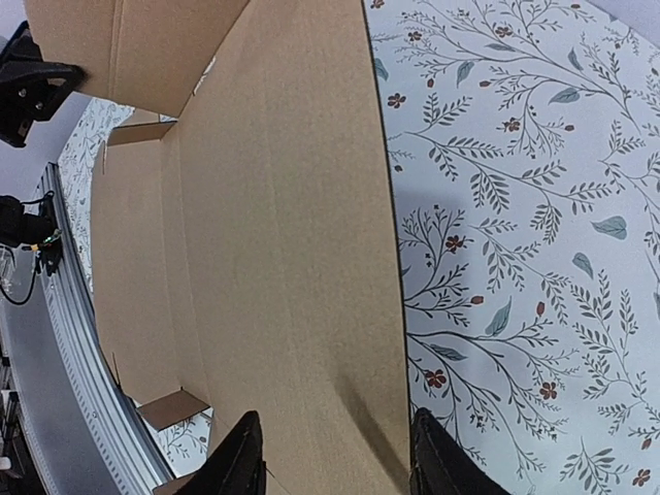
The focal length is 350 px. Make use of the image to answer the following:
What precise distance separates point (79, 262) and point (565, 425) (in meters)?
0.683

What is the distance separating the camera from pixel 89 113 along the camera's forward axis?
59.2 centimetres

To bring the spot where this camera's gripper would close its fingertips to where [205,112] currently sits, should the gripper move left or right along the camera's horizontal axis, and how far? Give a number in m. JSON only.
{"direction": "left", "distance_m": 0.083}

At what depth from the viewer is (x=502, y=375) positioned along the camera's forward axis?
0.231 meters

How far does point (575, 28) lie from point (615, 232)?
203 mm

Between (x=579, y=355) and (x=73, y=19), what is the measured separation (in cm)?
40.4

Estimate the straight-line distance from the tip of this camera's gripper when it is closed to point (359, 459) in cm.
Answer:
2.5

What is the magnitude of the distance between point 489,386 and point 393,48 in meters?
0.321

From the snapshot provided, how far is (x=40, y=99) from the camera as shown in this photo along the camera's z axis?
7.68 inches

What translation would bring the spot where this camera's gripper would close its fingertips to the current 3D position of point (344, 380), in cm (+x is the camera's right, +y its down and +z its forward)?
(0.3, -0.9, 1.5)

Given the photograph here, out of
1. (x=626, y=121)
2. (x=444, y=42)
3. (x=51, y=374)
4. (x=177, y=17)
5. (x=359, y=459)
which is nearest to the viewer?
(x=359, y=459)

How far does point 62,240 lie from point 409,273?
641 mm

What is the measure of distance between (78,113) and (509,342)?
3.005ft

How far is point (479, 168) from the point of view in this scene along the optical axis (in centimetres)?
26.4

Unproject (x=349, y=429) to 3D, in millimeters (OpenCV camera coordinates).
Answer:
(6, 63, 109)

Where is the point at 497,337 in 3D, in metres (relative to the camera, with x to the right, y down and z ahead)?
(0.124, 0.069, 0.238)

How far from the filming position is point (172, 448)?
349 millimetres

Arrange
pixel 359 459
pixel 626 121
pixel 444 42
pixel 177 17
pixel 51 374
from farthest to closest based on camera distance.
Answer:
pixel 51 374 → pixel 444 42 → pixel 626 121 → pixel 177 17 → pixel 359 459

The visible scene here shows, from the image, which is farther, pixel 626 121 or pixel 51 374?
pixel 51 374

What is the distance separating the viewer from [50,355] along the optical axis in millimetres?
517

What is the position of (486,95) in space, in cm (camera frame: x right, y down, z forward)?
(13.5, -13.2, 26.9)

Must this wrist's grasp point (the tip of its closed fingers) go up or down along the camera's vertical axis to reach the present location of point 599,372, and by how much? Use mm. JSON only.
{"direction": "down", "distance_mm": 43}

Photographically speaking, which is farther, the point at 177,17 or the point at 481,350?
the point at 481,350

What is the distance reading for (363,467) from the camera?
0.104 metres

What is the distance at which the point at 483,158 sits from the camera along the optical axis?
264 mm

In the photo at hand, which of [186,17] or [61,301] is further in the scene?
[61,301]

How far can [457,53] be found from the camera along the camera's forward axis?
28.6 centimetres
